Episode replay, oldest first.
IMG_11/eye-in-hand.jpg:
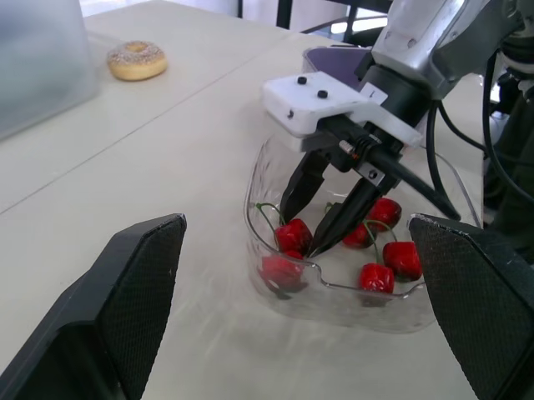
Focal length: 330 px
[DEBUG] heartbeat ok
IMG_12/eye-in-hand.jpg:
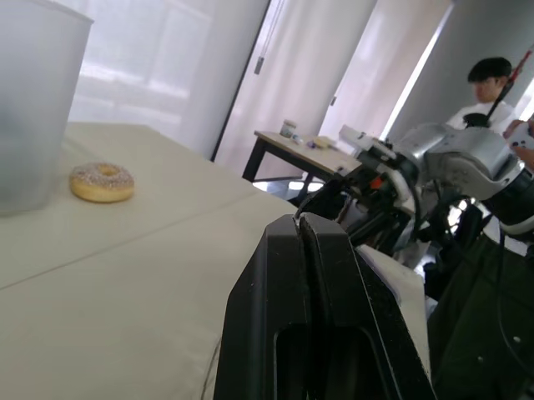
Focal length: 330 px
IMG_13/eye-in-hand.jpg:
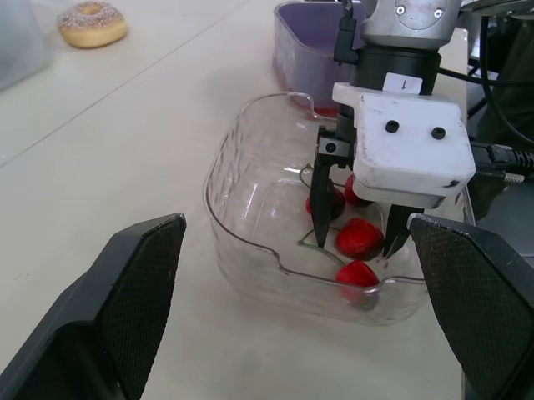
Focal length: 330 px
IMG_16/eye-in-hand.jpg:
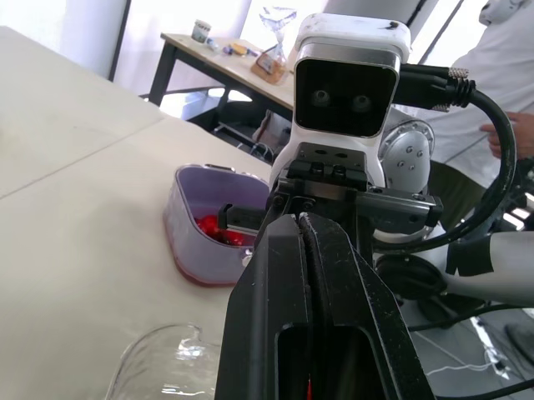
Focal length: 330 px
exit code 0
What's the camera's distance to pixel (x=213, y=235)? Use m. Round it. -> approximately 0.39 m
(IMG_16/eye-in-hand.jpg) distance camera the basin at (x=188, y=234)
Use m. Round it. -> approximately 0.33 m
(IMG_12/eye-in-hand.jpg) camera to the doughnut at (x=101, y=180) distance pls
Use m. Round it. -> approximately 0.45 m
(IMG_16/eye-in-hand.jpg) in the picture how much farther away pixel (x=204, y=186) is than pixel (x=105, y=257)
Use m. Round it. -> approximately 0.11 m
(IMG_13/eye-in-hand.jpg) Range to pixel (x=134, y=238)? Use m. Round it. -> approximately 0.07 m
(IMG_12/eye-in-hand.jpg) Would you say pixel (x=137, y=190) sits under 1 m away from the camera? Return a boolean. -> true
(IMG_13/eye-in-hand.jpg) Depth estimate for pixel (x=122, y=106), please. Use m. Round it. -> approximately 0.35 m
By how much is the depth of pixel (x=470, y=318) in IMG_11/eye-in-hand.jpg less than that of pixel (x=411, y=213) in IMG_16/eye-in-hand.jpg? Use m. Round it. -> 0.07 m
